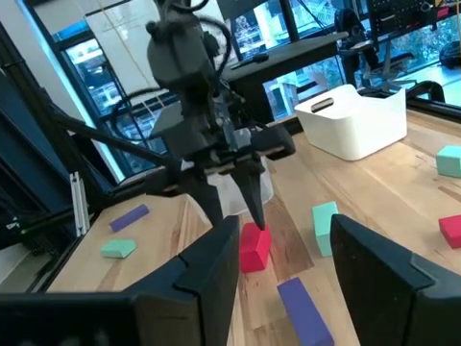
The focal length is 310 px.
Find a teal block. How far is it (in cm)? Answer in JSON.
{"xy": [323, 210], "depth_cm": 37.0}
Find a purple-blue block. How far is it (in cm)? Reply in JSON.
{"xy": [307, 322], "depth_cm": 26.2}
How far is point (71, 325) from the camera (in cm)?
3.7
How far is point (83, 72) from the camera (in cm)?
286.3
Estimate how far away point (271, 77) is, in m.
1.073
